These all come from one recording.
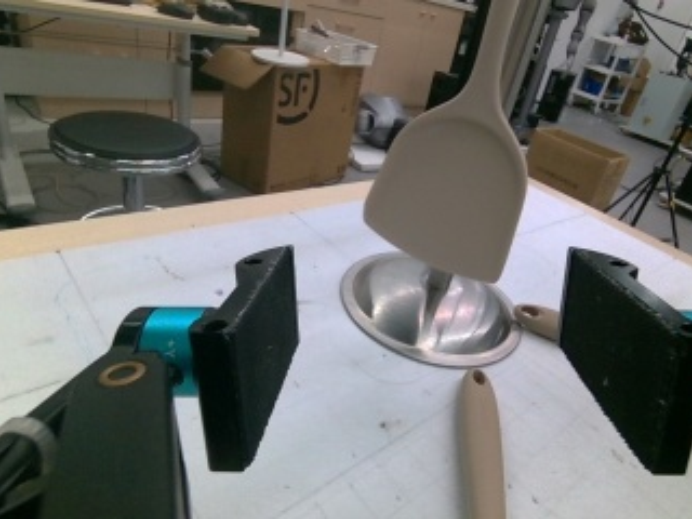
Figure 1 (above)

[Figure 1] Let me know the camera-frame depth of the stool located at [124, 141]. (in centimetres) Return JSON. {"answer_cm": 109.7}
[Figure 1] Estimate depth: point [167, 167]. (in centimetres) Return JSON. {"answer_cm": 110.6}
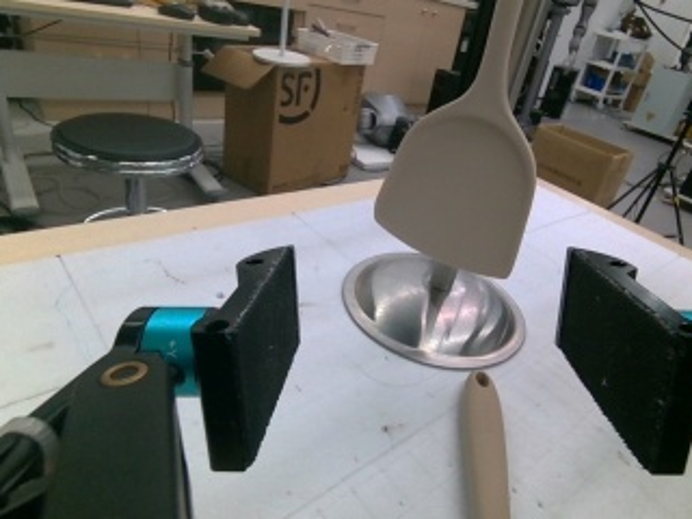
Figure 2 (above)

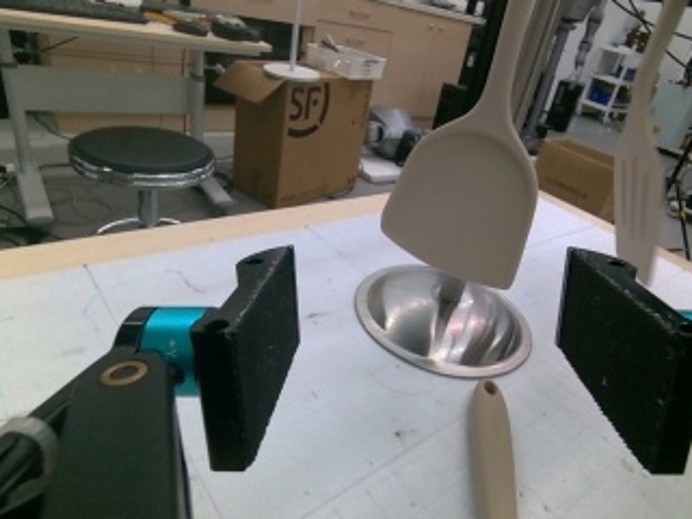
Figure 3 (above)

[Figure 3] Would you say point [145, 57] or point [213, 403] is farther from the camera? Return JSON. {"answer": "point [145, 57]"}
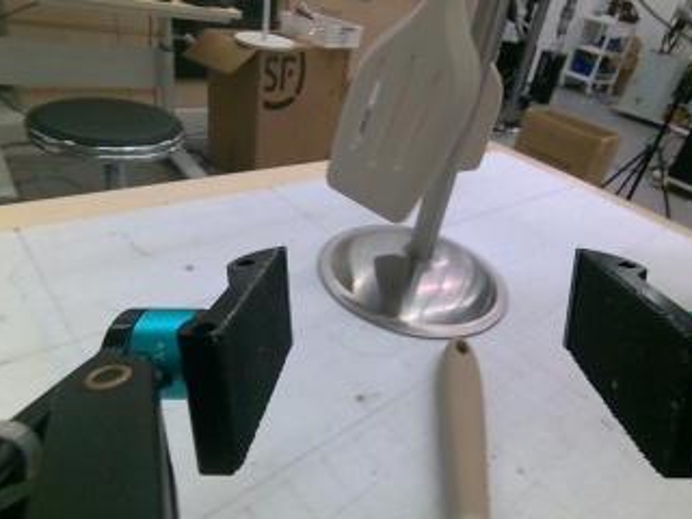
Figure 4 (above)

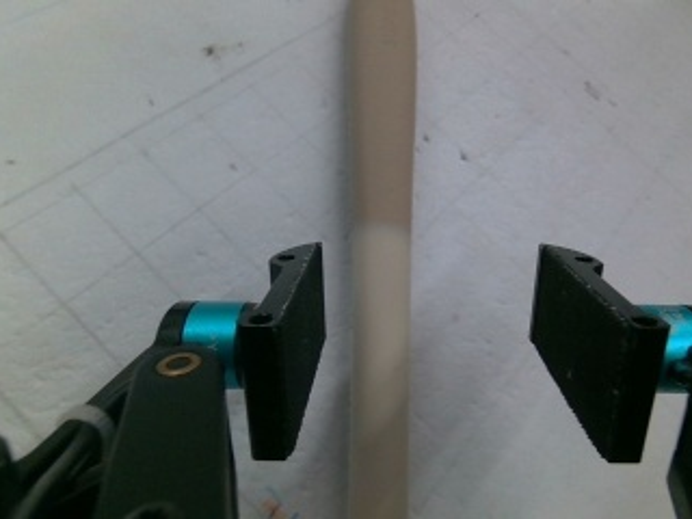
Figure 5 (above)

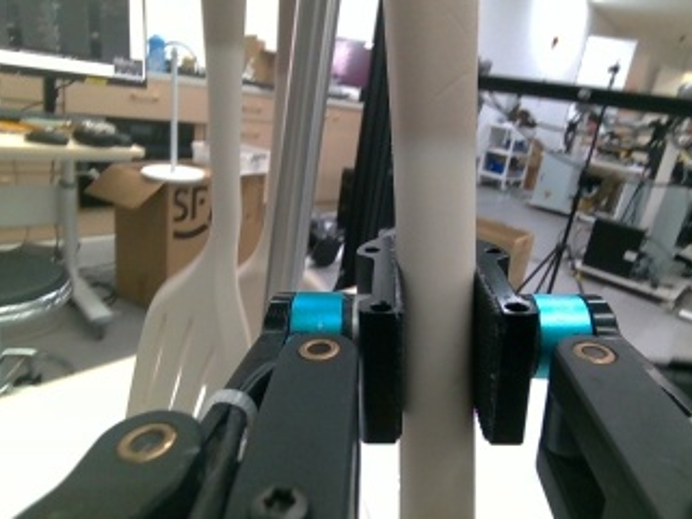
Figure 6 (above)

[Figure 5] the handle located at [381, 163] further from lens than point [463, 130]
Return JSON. {"answer": false}
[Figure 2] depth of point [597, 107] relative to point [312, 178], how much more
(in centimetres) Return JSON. {"answer_cm": 238.0}
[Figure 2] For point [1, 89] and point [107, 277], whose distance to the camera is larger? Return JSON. {"answer": "point [1, 89]"}
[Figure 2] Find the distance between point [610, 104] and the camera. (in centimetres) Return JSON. {"answer_cm": 436.8}
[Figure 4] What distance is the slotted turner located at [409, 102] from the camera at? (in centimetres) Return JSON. {"answer_cm": 25.8}
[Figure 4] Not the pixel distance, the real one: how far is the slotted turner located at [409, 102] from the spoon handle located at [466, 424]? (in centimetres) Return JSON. {"answer_cm": 17.4}
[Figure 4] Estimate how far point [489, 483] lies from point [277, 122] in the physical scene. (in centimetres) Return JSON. {"answer_cm": 175.3}
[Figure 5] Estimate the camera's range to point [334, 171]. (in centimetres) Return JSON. {"answer_cm": 14.7}
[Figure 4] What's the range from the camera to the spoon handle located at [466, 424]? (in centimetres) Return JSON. {"answer_cm": 23.0}
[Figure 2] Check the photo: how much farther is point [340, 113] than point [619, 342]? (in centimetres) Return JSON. {"answer_cm": 190.7}
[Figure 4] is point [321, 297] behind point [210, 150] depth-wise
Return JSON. {"answer": false}
